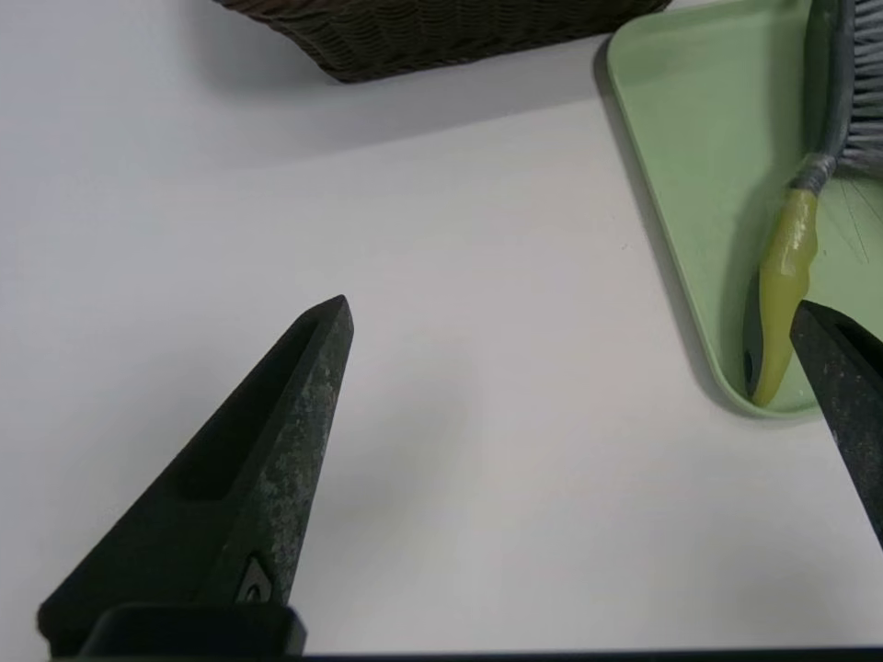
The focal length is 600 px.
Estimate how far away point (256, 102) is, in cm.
38.3
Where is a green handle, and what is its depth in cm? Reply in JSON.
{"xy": [782, 277], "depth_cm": 30.2}
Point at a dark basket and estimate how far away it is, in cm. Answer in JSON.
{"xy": [369, 39], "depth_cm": 33.6}
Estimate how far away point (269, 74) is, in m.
0.390
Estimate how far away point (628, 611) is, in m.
0.281
